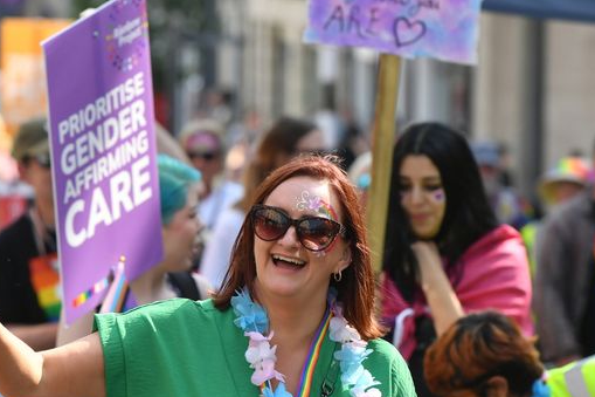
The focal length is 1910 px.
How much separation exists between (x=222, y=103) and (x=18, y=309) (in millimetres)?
19284

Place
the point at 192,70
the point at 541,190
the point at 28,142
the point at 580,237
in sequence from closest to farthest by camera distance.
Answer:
the point at 28,142
the point at 580,237
the point at 541,190
the point at 192,70

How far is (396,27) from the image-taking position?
5.71 meters

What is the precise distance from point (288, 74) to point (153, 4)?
18.8 ft

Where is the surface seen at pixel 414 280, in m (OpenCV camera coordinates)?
(0.36, 0.25, 5.82)

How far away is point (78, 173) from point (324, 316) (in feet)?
5.13

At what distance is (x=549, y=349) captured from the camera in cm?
790

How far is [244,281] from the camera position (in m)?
3.88

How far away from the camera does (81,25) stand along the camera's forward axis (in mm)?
5261

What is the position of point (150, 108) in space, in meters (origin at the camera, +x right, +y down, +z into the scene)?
(-0.43, -0.26, 5.52)

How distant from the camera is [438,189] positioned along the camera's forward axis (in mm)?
5931

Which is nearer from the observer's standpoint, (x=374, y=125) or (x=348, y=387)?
(x=348, y=387)

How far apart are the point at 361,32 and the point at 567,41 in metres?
17.1

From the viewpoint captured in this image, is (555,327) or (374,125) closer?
(374,125)

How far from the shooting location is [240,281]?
3874 millimetres

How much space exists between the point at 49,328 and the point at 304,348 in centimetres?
265

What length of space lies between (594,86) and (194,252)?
17.2m

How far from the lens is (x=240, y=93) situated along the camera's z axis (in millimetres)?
40890

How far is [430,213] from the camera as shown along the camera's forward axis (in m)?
5.92

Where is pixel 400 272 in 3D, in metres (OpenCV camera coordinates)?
(0.32, 0.23, 5.86)

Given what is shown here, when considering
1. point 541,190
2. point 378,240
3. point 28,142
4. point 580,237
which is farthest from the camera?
point 541,190

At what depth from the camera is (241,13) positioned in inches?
1603

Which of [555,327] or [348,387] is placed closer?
[348,387]
